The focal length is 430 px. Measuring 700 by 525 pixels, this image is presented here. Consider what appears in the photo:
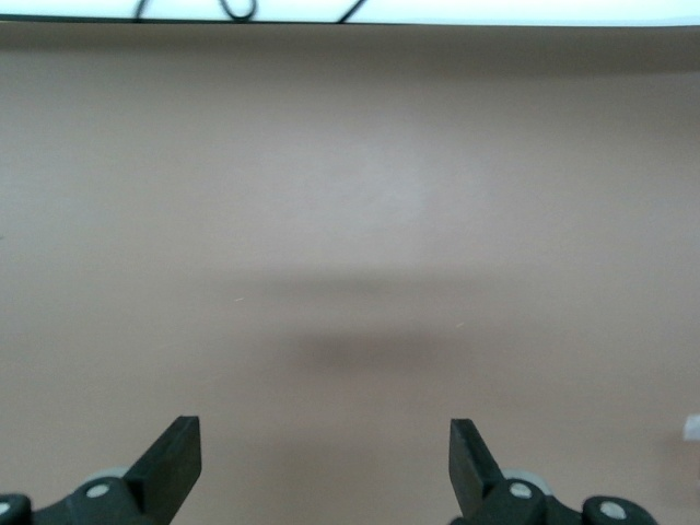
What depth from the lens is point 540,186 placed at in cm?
50.0

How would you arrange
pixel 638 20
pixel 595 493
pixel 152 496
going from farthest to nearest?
pixel 595 493 → pixel 638 20 → pixel 152 496

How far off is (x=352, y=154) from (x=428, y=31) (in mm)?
165

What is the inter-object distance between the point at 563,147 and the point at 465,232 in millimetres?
151

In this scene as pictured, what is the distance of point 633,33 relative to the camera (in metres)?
0.480

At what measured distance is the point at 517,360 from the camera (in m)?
0.522

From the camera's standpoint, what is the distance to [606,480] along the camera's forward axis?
0.532 m

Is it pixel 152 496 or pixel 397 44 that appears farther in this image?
pixel 397 44

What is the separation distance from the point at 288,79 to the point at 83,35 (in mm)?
250

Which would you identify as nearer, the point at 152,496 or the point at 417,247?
the point at 152,496

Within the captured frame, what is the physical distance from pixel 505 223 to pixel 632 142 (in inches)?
6.82

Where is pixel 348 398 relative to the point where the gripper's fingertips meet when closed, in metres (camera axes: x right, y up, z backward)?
(0.004, -0.103, -0.369)

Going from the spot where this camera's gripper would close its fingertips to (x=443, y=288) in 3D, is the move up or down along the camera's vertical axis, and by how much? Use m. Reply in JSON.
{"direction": "up", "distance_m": 0.037}

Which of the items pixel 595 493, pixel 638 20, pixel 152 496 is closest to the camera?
pixel 152 496

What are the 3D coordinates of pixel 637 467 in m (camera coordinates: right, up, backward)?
(0.358, -0.253, -0.530)

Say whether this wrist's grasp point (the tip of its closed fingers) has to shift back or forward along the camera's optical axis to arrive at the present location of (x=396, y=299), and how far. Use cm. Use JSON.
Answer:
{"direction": "forward", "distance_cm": 35.5}

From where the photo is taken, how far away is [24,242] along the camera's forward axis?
0.528 m

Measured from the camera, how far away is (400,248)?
51.3 cm

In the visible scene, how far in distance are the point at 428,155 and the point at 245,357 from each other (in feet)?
1.093

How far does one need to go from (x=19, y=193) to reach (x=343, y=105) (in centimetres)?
41.7

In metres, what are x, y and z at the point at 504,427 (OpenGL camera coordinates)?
(0.190, -0.201, -0.530)

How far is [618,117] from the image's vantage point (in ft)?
1.607

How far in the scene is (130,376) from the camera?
0.540 meters

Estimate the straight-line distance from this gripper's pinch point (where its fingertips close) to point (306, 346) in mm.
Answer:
369

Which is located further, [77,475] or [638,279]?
[77,475]

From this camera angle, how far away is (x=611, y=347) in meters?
0.516

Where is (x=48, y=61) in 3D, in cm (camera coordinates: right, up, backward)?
(-36.6, 24.7, -50.5)
